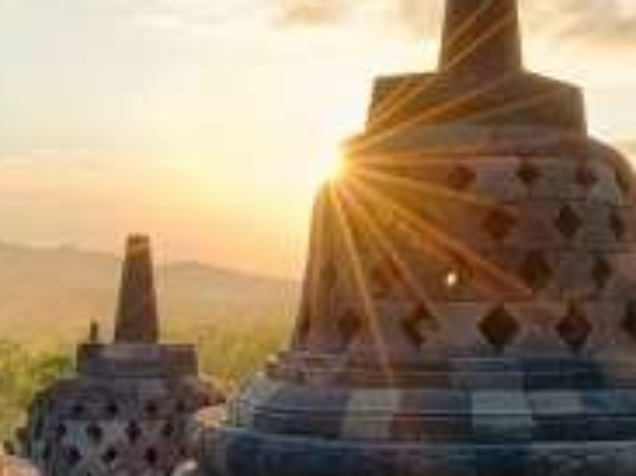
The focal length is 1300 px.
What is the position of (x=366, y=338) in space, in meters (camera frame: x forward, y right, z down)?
(7.55, 0.30, 0.58)

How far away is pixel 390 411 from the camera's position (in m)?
7.05

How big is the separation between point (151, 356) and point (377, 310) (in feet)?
29.8

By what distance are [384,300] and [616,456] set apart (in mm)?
1665

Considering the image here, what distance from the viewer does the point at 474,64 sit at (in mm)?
7877

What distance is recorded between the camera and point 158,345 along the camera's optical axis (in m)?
16.5

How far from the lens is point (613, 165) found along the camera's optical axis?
25.8ft

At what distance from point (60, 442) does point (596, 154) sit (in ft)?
31.8

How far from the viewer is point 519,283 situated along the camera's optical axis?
24.2 ft

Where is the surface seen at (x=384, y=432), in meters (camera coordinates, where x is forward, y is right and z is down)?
(6.97, 0.37, 1.04)

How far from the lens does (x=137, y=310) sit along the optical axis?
55.3ft

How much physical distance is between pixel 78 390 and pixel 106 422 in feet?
1.82

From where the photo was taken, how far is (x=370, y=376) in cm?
735

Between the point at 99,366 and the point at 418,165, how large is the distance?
30.7ft

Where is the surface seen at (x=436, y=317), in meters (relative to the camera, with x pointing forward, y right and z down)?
(7.40, 0.69, 0.46)

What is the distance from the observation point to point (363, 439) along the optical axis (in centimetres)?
701

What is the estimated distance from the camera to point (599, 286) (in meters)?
7.50

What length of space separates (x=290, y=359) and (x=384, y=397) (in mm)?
966
